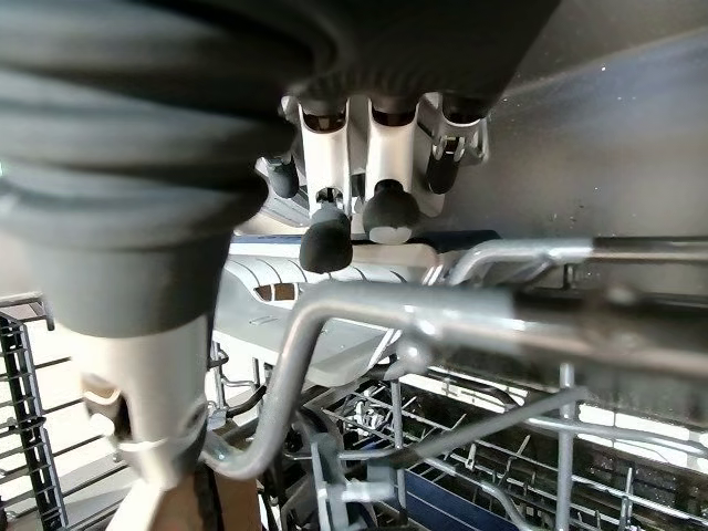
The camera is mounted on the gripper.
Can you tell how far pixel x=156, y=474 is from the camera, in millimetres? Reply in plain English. The distance between the lens and pixel x=156, y=474 is 87 millimetres.
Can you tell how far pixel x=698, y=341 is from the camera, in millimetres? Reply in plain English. The distance between the lens and pixel x=698, y=341 is 51 millimetres.
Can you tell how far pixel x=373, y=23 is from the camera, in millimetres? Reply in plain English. The distance between the lens and pixel x=373, y=23 is 56 millimetres.
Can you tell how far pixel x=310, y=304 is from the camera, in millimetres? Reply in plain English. The distance between the lens and pixel x=310, y=304 is 88 millimetres.
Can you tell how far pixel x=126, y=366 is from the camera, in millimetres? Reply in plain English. The distance between the lens and pixel x=126, y=366 is 67 millimetres.
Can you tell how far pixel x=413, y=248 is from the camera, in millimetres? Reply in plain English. The distance between the lens and pixel x=413, y=248 is 156 millimetres.
